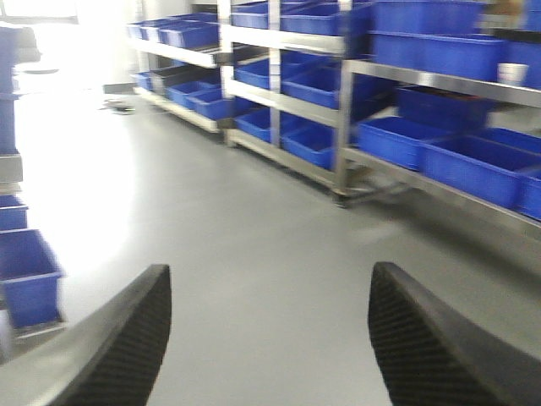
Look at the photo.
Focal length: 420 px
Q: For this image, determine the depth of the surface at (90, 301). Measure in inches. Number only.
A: 69.5
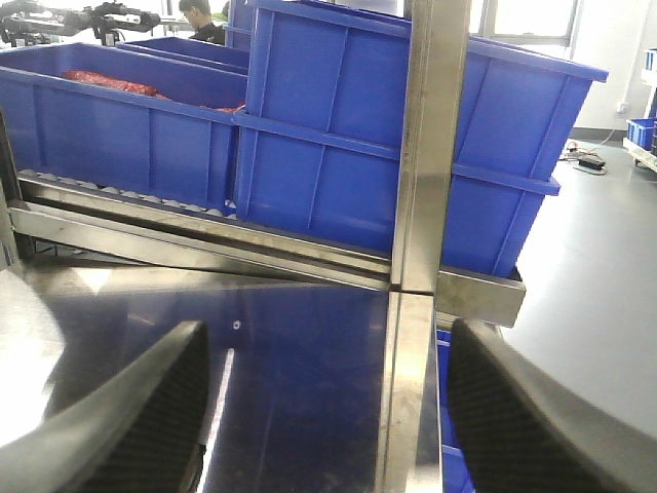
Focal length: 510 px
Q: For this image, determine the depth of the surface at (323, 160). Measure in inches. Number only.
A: 28.7
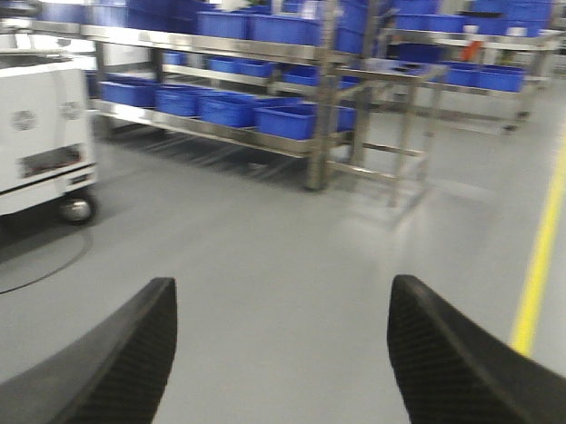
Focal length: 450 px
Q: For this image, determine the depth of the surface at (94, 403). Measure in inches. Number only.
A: 2.8
